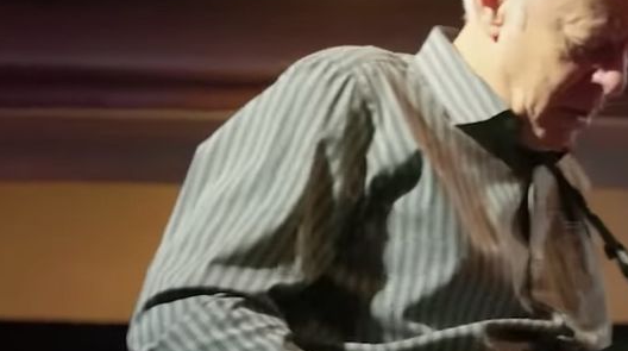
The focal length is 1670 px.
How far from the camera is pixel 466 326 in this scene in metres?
1.40

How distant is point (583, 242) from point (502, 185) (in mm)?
154

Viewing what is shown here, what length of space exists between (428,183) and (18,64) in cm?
390

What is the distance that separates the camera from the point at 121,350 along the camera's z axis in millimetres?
5272

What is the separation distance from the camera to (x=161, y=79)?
205 inches

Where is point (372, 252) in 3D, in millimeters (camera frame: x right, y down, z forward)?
(50, 66, 1427)

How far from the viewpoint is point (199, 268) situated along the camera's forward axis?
1.34 meters

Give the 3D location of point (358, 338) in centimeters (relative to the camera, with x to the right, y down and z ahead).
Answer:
(4, 14, 141)

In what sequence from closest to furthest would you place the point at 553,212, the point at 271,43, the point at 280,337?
the point at 280,337 < the point at 553,212 < the point at 271,43

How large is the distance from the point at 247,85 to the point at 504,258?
3.78m

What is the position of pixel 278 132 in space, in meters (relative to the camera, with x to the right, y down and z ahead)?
(-0.03, -0.04, 1.41)

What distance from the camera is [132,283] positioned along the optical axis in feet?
18.1

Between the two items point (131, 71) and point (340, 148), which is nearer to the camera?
point (340, 148)

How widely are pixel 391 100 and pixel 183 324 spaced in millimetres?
290

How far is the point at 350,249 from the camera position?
1.43 metres

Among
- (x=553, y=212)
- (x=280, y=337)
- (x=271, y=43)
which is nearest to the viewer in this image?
(x=280, y=337)

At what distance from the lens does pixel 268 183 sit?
1369 millimetres

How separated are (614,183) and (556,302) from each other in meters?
4.17

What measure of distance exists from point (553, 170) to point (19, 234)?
164 inches

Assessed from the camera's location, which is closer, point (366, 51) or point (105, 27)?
point (366, 51)

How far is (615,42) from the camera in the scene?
1.52m

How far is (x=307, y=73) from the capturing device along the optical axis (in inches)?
57.1

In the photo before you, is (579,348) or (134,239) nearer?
(579,348)
